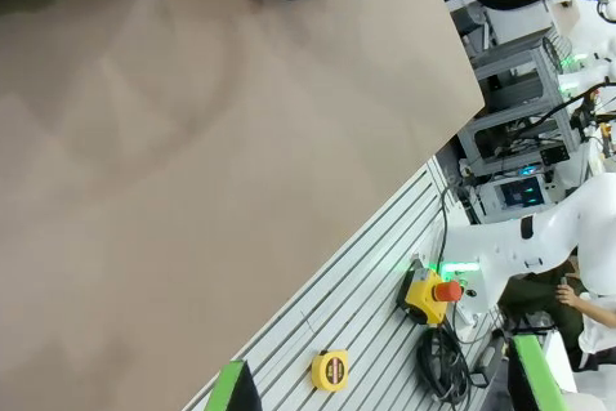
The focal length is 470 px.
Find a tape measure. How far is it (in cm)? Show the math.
Position in the image: (329, 367)
Endpoints: (329, 352), (329, 391)
Apparent size = 391 - 352 = 39 px
Physical size ~ 5.7 cm
Depth = focal length * physical size / apparent size = 470 * 5.7 / 39 = 68.7 cm
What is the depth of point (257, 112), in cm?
47.4
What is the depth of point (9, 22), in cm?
26.6
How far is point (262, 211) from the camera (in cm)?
46.2
